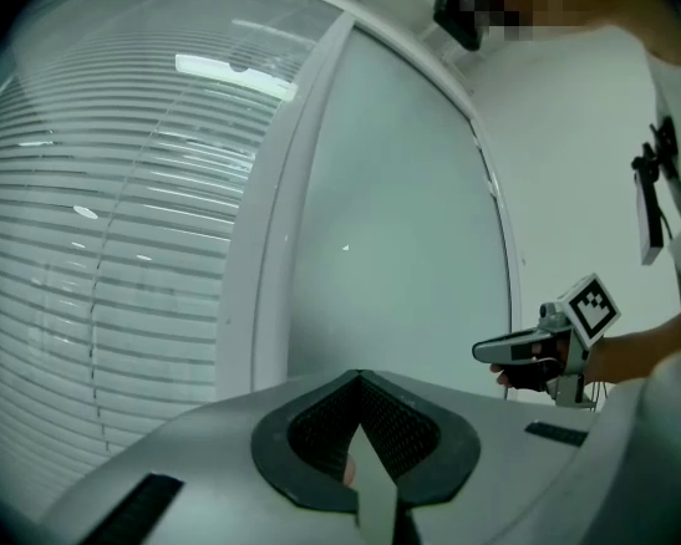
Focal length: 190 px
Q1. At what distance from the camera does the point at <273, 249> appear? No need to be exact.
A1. About 18 cm

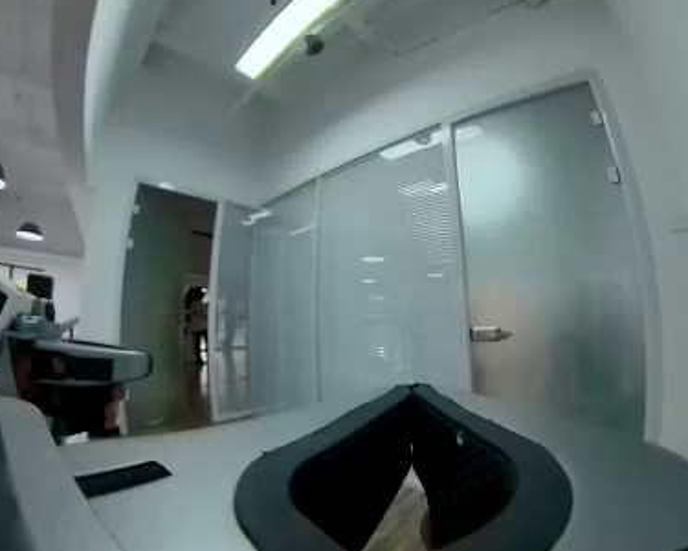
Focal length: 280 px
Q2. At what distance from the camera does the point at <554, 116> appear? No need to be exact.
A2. About 99 cm

